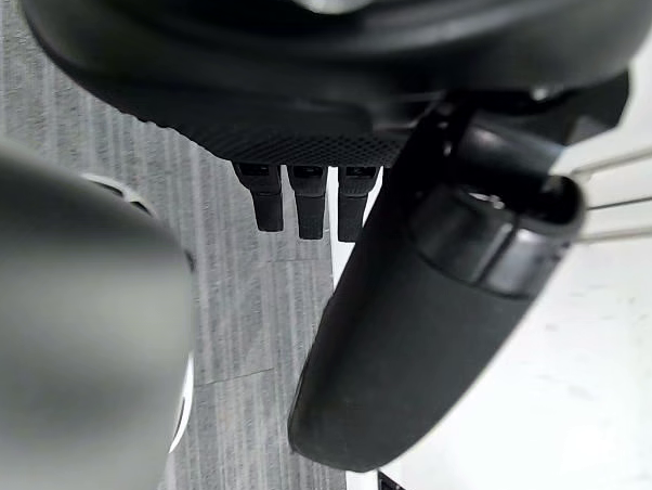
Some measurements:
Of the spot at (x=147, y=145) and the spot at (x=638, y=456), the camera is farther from the spot at (x=147, y=145).
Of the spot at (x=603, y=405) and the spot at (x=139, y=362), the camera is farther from the spot at (x=603, y=405).
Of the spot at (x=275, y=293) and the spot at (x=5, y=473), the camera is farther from the spot at (x=275, y=293).
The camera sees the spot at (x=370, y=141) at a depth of 7.6 cm.
